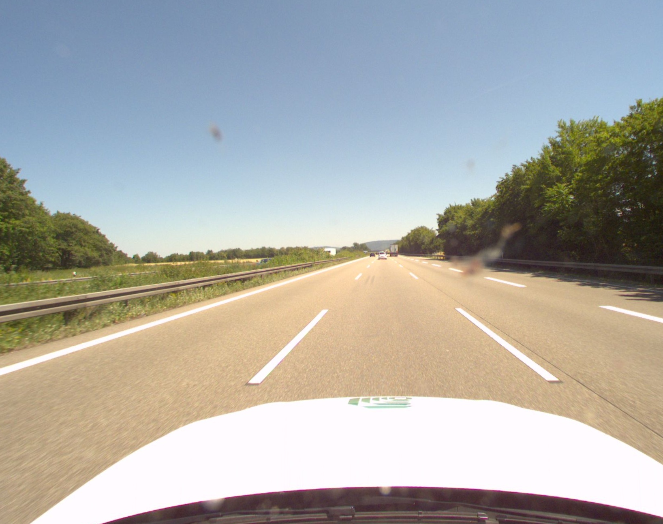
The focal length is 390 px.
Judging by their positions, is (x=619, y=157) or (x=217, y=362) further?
(x=619, y=157)

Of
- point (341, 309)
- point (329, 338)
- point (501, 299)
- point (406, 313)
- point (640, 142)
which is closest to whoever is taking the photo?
point (329, 338)

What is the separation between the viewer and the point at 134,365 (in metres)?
5.87

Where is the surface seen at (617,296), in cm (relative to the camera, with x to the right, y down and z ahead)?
(898, 108, 1137)

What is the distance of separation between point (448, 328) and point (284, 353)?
3357 millimetres

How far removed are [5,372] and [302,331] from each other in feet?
14.0

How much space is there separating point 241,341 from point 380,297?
6915mm

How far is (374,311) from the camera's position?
1018 cm

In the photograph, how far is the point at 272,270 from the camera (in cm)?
2436

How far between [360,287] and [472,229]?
34.6 m

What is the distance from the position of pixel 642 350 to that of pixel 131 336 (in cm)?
878

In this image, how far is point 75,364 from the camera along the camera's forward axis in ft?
20.0

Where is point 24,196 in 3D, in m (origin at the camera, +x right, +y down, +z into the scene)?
(-45.10, -9.72, 63.91)

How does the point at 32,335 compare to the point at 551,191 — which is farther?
the point at 551,191

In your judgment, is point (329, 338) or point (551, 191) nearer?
point (329, 338)

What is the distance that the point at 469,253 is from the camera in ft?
165

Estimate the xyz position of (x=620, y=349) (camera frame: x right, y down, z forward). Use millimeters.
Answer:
(4405, 1308, 5553)

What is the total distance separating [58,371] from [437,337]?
5561 millimetres

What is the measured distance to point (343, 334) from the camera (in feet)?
24.2

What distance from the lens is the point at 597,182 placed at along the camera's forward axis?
19.2m

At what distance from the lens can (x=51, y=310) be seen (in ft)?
28.3

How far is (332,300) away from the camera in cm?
1259

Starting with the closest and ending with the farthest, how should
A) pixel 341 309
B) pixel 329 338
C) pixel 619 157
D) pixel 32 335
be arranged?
pixel 329 338
pixel 32 335
pixel 341 309
pixel 619 157
